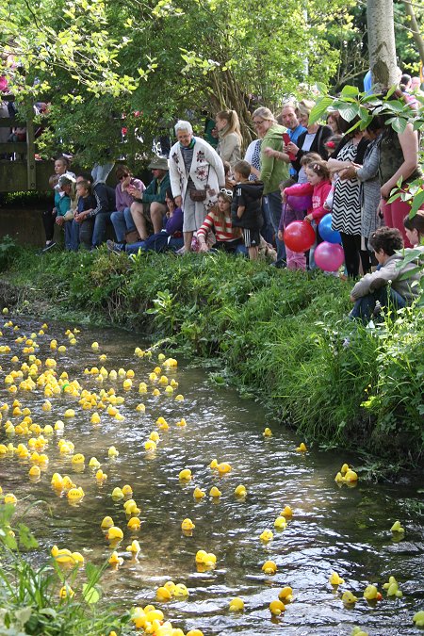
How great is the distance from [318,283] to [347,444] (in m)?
2.68

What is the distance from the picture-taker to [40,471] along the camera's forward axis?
6801mm

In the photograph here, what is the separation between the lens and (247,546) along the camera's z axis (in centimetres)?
543

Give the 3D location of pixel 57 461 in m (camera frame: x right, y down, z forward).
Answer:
(-1.07, 1.00, 7.06)

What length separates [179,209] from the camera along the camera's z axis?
13.8 metres

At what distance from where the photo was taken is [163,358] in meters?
10.4

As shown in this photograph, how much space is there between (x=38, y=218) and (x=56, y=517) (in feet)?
43.6

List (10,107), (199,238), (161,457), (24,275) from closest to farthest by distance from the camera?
(161,457) → (199,238) → (24,275) → (10,107)

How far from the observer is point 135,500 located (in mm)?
6219

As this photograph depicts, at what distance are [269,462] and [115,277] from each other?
6.56 m

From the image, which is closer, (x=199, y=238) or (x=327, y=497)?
(x=327, y=497)

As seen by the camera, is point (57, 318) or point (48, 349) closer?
point (48, 349)

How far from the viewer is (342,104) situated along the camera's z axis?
432 cm

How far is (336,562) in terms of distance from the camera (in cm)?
518

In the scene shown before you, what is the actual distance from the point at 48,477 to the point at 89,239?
9984mm

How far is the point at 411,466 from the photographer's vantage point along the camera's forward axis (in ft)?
21.6

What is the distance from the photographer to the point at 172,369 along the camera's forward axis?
10.0 meters

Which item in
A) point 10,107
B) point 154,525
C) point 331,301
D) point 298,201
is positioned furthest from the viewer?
point 10,107

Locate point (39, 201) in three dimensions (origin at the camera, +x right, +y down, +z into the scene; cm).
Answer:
(-321, -217, 1884)

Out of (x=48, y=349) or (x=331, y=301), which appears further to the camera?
(x=48, y=349)

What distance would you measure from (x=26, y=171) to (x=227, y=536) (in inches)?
530

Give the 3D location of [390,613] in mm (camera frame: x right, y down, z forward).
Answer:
(798, 1323, 4531)

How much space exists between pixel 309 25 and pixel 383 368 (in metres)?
12.5
